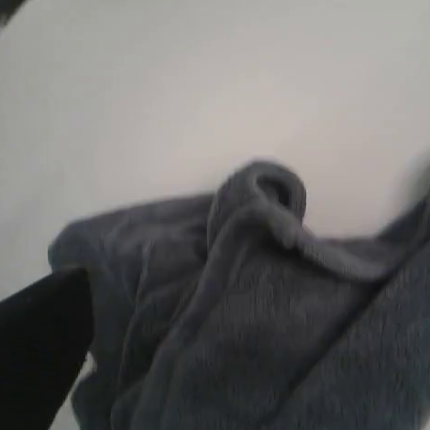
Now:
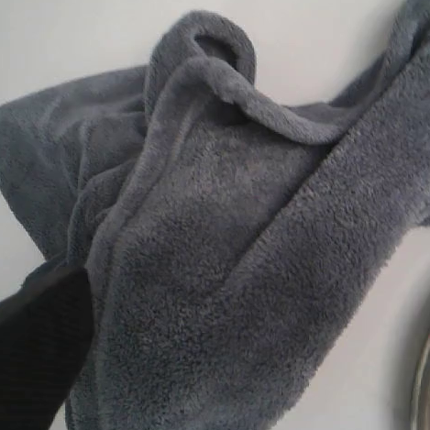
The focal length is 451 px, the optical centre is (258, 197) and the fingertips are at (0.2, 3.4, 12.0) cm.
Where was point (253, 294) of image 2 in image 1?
[308, 426]
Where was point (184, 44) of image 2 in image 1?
[247, 187]
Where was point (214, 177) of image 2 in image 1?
[269, 305]
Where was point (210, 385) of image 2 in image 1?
out of view
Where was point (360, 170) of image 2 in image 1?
[411, 311]
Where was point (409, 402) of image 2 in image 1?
out of view
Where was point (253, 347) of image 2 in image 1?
out of view
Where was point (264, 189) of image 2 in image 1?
[317, 320]
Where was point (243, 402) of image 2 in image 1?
out of view
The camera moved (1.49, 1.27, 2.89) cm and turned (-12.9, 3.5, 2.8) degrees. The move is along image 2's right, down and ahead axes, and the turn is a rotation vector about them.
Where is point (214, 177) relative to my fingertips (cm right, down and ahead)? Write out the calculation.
In image 1: (269, 305)
Lens distortion: small
Corrected for the turn = (269, 305) rotated by (12.9, -3.5, -2.8) degrees = (244, 202)
Shift in x = 244 − 214 = 30 px
Pixels from centre = 244 − 258 = -14 px
Depth = (focal length × move right − pixels from centre × move ahead) ÷ shift = (451 × 1.49 − (-14) × 2.89) ÷ 30 = (671.99 − (-40.46)) ÷ 30 = 712.45 ÷ 30 = 23.7 cm
Right of the camera = (x − centre x) × depth ÷ focal length = (214 − 258) × 23.7 ÷ 451 = -2.3 cm
Down from the camera = (y − centre y) × depth ÷ focal length = (177 − 197) × 23.7 ÷ 451 = -1.1 cm
Offset = (right, down, depth) − fingertips = (-2.3, -1.1, 23.7) − (0.2, 3.4, 12.0) = (-2.5, -4.5, 11.7) cm
Between the fingers? no
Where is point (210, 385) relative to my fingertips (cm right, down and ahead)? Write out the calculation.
In image 1: out of view, so can't triangulate
Estimated depth ≈ 20.7 cm
Right of the camera = (x − centre x) × depth ÷ focal length = (210 − 258) × 20.7 ÷ 451 = -2.2 cm
Down from the camera = (y − centre y) × depth ÷ focal length = (385 − 197) × 20.7 ÷ 451 = 8.6 cm
Offset = (right, down, depth) − fingertips = (-2.2, 8.6, 20.7) − (0.2, 3.4, 12.0) = (-2.4, 5.2, 8.7) cm
Between the fingers? no
